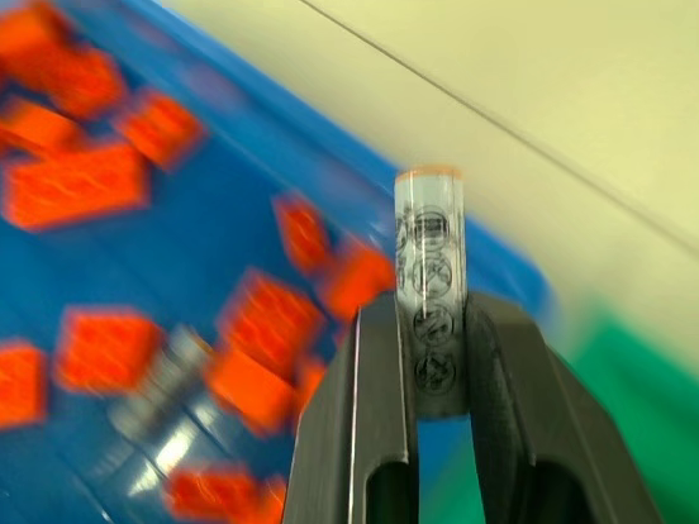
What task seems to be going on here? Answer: The gripper seems to be sorting batteries from orange toy bricks in a blue tray.
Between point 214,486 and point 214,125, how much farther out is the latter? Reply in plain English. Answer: The front-to-back separation from point 214,486 back to point 214,125 is 5.6 centimetres.
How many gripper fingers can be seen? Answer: Two
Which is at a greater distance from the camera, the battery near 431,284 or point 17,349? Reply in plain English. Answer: In this photo, of the battery near 431,284 and point 17,349, the more distant one is point 17,349.
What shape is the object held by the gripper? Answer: A cylinder
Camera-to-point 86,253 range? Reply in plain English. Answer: From where the picture was taken, point 86,253 is about 23.0 centimetres away.
